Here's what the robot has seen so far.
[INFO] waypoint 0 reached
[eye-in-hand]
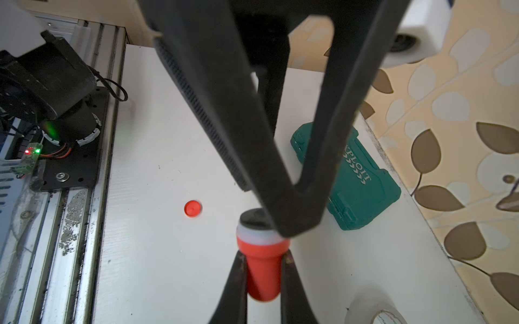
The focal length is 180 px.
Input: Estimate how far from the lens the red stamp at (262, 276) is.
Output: About 8.5 centimetres
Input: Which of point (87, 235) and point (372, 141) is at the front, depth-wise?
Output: Point (87, 235)
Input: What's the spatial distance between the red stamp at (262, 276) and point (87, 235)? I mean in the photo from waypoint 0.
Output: About 31.4 centimetres
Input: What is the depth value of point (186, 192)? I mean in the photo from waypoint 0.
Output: About 33.0 centimetres
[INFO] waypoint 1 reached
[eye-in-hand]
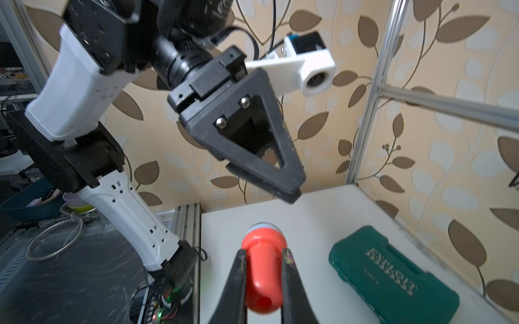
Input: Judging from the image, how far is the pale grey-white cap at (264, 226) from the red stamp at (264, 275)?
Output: About 2.9 centimetres
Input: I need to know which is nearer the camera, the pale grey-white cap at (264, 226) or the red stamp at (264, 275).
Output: The red stamp
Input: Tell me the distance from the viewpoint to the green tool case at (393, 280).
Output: About 44.7 centimetres
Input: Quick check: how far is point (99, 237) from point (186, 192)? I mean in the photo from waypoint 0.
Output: About 13.1 centimetres
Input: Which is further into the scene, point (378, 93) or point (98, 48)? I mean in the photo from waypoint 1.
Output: Point (378, 93)
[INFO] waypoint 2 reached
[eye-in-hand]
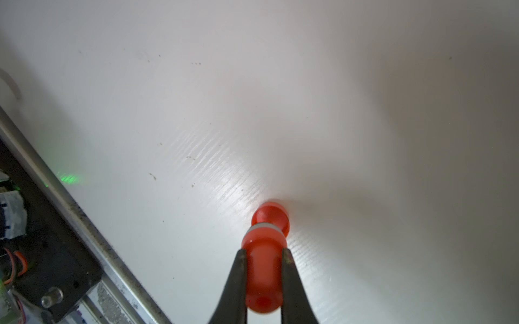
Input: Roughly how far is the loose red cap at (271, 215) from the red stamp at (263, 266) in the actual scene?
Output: About 4.1 centimetres
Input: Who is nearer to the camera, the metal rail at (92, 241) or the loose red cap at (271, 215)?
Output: The loose red cap
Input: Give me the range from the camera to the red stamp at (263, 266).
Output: About 7.9 centimetres
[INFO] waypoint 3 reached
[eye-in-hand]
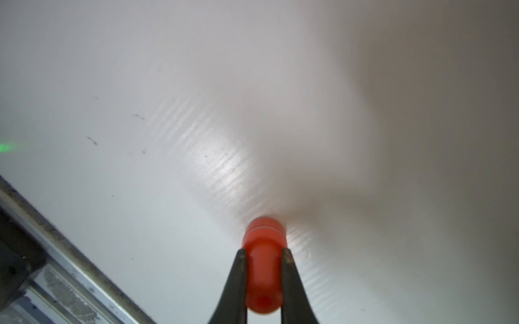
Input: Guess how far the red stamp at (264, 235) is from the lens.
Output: About 9.5 centimetres
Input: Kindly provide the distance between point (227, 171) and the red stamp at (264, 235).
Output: About 3.9 centimetres
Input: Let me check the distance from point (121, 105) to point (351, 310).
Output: About 18.3 centimetres
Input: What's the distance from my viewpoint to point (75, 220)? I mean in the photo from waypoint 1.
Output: About 64.9 centimetres
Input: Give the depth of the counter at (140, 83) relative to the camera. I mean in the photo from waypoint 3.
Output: About 9.8 centimetres
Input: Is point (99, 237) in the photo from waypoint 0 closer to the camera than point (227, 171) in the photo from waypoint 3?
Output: No
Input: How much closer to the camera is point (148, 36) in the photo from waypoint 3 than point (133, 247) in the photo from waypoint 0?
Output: 17.7 centimetres
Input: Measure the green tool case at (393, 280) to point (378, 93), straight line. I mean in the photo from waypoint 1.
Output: About 60.2 centimetres
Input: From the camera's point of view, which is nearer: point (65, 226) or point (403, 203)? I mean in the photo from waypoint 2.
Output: Point (403, 203)
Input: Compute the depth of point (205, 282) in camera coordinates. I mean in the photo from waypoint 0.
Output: About 27.6 centimetres
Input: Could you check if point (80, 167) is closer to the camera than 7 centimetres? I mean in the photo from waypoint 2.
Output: No
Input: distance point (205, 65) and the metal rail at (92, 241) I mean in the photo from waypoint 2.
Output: About 16.3 centimetres
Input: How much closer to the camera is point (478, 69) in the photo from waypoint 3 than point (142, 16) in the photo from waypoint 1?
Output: 7.1 centimetres
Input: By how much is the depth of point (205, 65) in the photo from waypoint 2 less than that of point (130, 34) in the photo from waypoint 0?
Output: 37.9 centimetres
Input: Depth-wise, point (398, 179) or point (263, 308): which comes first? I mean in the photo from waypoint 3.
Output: Point (263, 308)
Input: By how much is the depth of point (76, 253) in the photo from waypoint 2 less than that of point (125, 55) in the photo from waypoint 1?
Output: 2.3 centimetres
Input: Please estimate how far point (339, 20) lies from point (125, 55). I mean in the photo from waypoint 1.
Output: About 66.0 centimetres
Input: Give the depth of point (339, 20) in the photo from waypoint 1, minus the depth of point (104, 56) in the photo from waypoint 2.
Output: 46.3 centimetres
